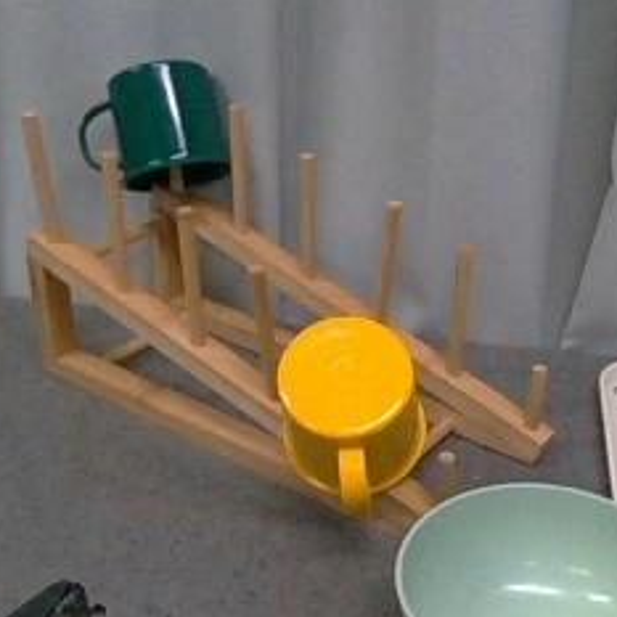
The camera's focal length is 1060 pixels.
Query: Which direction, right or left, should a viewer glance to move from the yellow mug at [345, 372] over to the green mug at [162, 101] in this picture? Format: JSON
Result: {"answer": "left"}
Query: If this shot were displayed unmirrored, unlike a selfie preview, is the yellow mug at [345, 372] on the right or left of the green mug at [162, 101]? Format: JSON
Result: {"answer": "right"}
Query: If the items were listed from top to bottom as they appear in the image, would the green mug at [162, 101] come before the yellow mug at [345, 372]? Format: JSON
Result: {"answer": "yes"}
